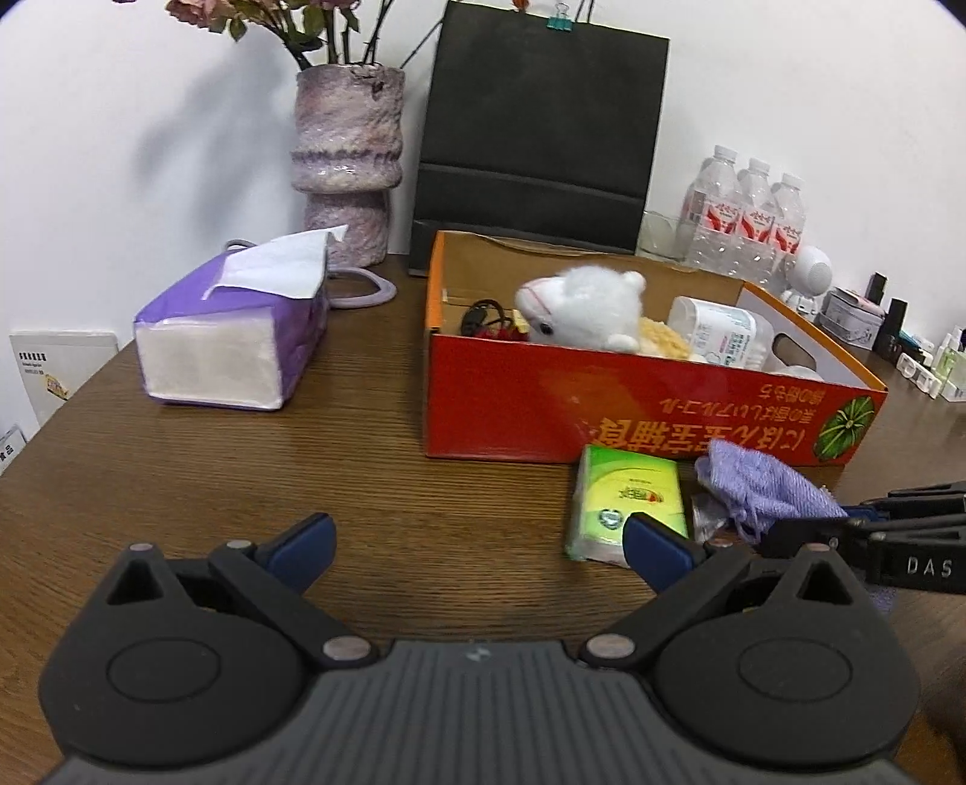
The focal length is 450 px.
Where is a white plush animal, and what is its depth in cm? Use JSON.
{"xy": [580, 308], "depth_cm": 20.4}
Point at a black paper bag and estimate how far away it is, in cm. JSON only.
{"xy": [538, 139], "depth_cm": 42.4}
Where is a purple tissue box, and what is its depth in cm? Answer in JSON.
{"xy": [236, 339], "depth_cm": 22.4}
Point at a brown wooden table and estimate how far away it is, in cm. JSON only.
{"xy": [200, 483], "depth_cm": 19.8}
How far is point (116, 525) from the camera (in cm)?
16.3
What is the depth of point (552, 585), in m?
0.177
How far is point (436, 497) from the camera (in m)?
0.215
